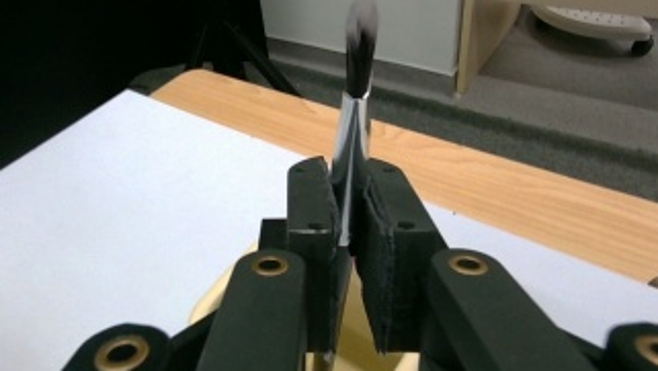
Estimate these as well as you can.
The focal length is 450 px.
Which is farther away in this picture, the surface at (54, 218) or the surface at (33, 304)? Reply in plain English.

The surface at (54, 218), by depth.

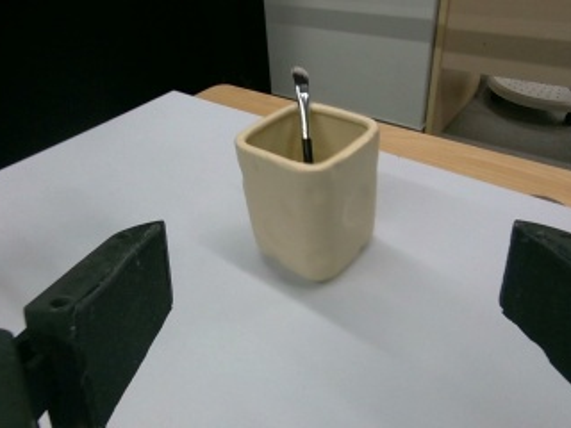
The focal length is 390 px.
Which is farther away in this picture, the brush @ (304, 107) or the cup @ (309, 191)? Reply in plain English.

The brush, by depth.

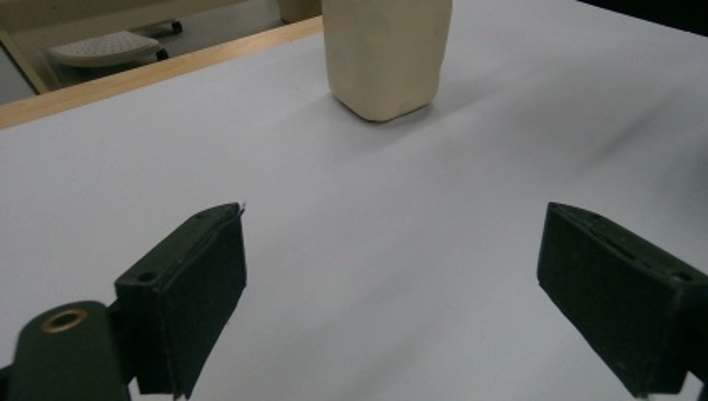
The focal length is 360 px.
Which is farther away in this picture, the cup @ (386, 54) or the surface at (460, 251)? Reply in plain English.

The cup @ (386, 54), by depth.

